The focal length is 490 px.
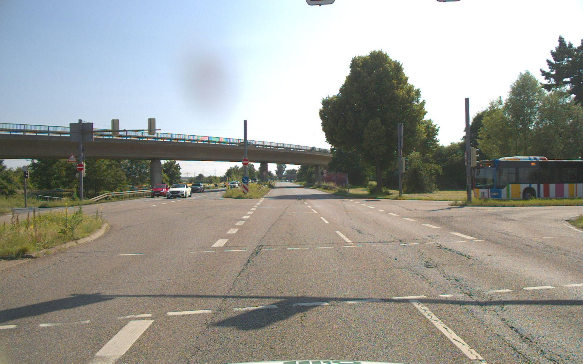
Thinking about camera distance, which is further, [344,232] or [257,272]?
[344,232]

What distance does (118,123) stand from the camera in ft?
136

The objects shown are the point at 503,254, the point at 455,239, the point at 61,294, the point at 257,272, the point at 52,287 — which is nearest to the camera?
the point at 61,294

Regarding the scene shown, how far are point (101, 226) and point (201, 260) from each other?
6750 millimetres

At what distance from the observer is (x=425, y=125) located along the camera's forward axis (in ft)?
171

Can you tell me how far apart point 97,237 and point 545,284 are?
10747 millimetres

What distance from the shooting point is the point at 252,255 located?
32.8ft

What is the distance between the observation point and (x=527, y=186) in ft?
110

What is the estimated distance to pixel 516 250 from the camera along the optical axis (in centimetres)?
1083

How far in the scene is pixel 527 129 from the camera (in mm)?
44922

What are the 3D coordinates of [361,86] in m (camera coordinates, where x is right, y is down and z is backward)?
(6.82, -9.21, -51.00)

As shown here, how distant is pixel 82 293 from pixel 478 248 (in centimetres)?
833

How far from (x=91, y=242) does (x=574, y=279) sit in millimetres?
10456

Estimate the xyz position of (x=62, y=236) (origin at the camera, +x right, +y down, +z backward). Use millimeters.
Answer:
(-5680, 1326, -11916)

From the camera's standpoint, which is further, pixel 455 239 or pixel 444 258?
pixel 455 239

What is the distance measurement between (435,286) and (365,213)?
16.2 metres

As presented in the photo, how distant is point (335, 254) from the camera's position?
33.6 feet

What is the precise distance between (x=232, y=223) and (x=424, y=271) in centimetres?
1033

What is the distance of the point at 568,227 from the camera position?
1620 cm

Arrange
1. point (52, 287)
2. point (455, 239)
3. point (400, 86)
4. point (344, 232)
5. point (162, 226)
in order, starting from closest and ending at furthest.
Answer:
1. point (52, 287)
2. point (455, 239)
3. point (344, 232)
4. point (162, 226)
5. point (400, 86)

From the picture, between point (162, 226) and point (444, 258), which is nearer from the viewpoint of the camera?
point (444, 258)

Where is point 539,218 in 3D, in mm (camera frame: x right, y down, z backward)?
(9868, 1514, -19916)

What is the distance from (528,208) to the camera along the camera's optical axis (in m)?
26.2
